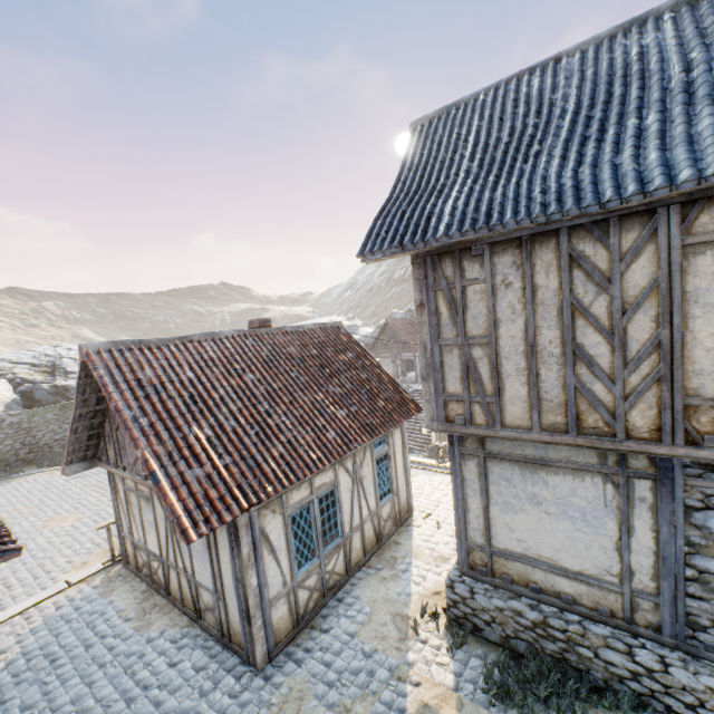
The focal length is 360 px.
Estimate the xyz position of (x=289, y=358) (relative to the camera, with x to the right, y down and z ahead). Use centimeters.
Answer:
(-185, 5, 979)

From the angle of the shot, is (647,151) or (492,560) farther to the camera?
(492,560)

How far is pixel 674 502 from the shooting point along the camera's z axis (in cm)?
477

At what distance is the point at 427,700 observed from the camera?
18.3ft

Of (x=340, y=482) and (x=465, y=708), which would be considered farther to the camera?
(x=340, y=482)

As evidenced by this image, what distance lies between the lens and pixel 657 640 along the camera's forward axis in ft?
16.6

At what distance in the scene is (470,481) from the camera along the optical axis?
6457mm

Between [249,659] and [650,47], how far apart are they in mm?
11557

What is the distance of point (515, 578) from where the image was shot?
6.20 metres

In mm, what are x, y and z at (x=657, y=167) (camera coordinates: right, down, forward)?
(3155, -1984, 3746)

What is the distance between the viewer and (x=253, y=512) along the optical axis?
625 cm

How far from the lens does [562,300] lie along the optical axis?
4.71m

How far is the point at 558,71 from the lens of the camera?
5.88 m

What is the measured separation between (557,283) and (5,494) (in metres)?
22.5

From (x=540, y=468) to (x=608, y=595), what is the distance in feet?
6.69

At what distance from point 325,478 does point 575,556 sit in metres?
4.69

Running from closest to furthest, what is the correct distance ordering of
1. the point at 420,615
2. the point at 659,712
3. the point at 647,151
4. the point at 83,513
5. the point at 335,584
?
the point at 647,151, the point at 659,712, the point at 420,615, the point at 335,584, the point at 83,513

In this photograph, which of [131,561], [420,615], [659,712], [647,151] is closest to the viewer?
[647,151]

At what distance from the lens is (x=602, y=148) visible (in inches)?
179

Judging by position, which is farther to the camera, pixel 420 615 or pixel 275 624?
pixel 420 615

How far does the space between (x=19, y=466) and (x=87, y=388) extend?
60.6 ft

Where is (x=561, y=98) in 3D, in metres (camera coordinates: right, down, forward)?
(3.13, -3.95, 5.46)

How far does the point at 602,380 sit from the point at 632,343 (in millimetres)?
558
